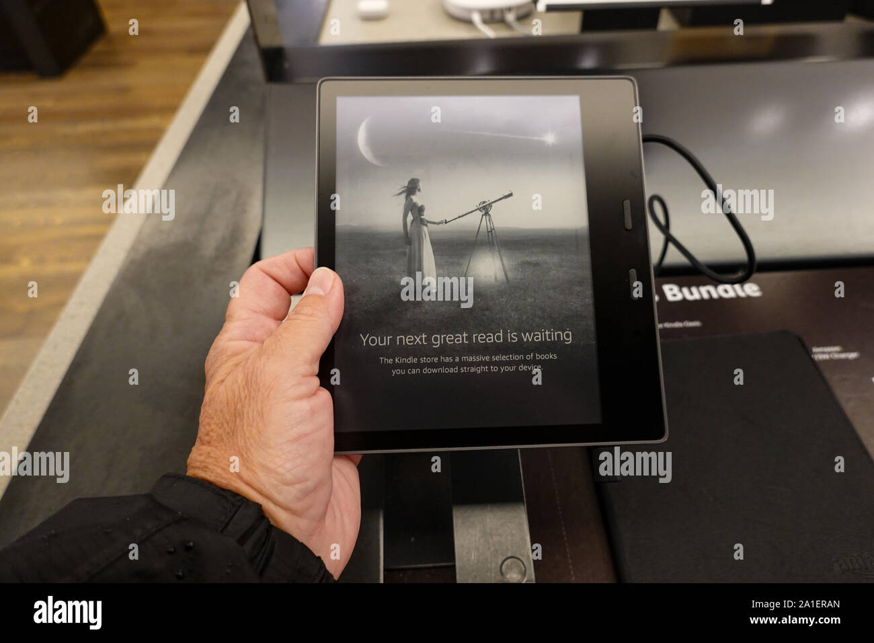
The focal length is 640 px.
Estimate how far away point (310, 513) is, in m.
0.271
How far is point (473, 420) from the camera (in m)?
0.263
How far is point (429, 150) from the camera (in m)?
0.276
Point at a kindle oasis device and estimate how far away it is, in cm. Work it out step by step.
Pixel: (486, 263)
Endpoints: (439, 80), (533, 444)
Size in pixels = √((533 − 439)² + (444 − 80)²) = 376 px
True size ≈ 16.0 cm
Depth = focal length × true size ÷ size in pixels = 640 × 16.0 ÷ 376 = 27.2 cm
